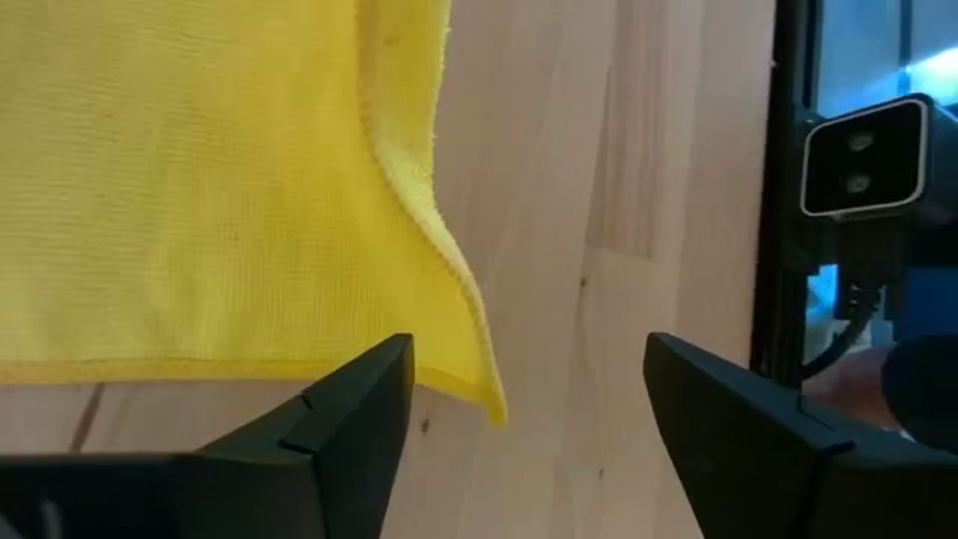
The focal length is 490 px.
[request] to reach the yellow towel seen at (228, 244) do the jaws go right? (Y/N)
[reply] N.
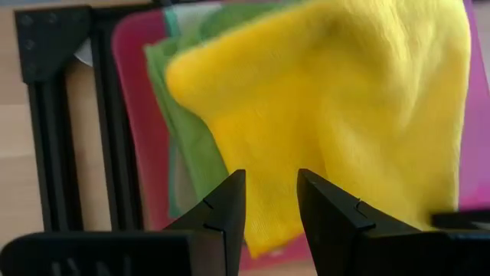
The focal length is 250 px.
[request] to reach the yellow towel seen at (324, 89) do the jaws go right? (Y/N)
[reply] Y.
